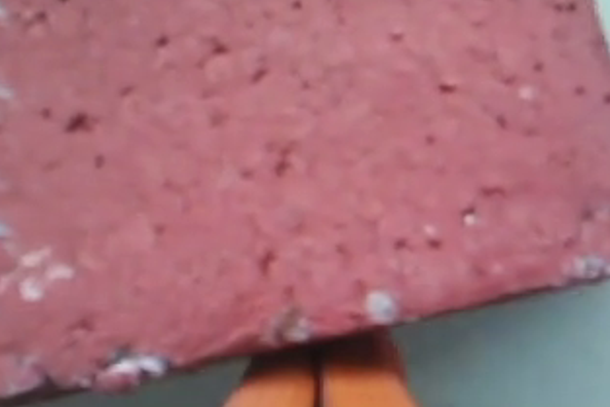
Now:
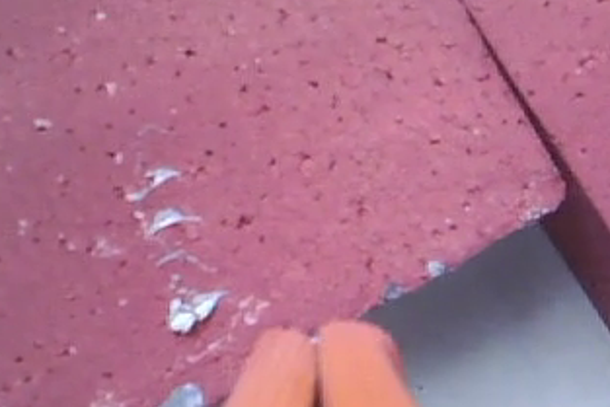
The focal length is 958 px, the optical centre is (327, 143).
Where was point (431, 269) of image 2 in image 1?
moved
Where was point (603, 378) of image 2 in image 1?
out of view
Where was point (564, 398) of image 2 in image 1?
out of view
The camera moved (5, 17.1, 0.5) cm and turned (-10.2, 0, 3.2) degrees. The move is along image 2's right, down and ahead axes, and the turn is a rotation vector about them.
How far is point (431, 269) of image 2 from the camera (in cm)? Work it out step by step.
Match in image 1: it moved, so can't triangulate
Depth by eye ≈ 18.7 cm
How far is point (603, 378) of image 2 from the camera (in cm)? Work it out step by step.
Match in image 1: out of view, so can't triangulate
Depth by eye ≈ 23.4 cm
